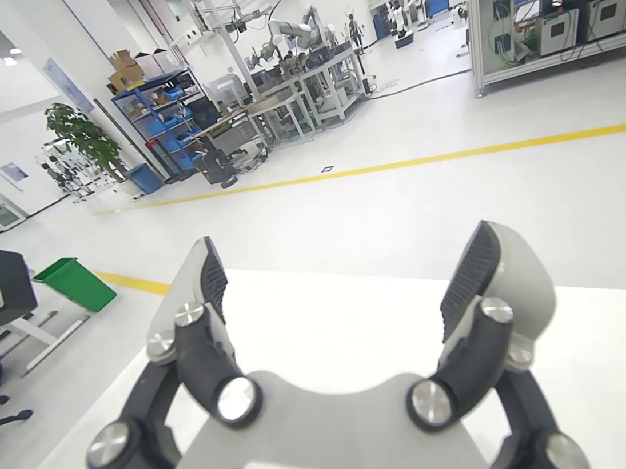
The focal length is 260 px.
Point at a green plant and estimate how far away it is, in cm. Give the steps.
Location: (71, 125)
Edges: (80, 151), (98, 126)
Span in pixels = √((98 - 80)² + (151 - 126)²) = 31 px
Real span ≈ 50.5 cm
Distance = focal length · real span / span in pixels = 260 · 50.5 / 31 = 423.5 cm
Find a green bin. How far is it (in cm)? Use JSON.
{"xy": [66, 276], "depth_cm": 197.7}
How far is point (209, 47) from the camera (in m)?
5.071
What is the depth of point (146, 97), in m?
4.176
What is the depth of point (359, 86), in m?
4.356
